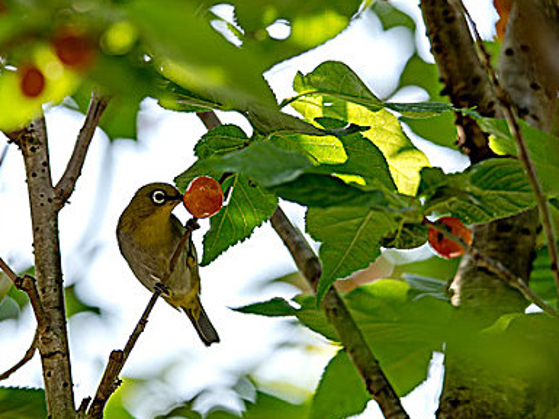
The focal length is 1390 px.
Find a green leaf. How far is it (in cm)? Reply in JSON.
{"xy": [278, 170], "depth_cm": 68.5}
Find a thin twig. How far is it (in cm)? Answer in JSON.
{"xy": [344, 329], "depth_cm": 94.6}
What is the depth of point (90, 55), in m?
0.659
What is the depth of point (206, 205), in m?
0.888
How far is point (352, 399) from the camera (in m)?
0.987
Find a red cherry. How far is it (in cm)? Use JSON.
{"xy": [447, 244], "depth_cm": 96.7}
